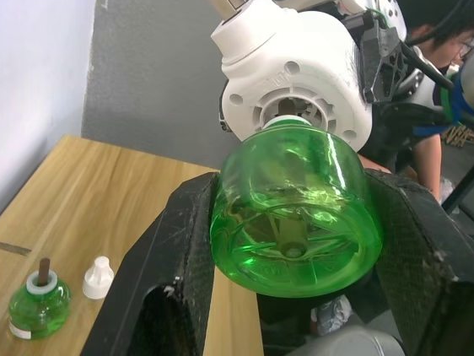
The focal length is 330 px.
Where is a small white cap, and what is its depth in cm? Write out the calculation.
Location: (99, 277)
Edges: (90, 298), (107, 257)
Size in pixels = sqrt((107 - 90)^2 + (298 - 257)^2) = 44 px
Real size: about 4.2 cm
Depth = focal length * real size / size in pixels = 330 * 4.2 / 44 = 31.5 cm
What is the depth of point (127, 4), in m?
0.592
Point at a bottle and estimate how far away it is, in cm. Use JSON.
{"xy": [290, 207], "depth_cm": 7.6}
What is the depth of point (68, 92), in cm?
55.4
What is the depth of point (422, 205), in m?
0.070
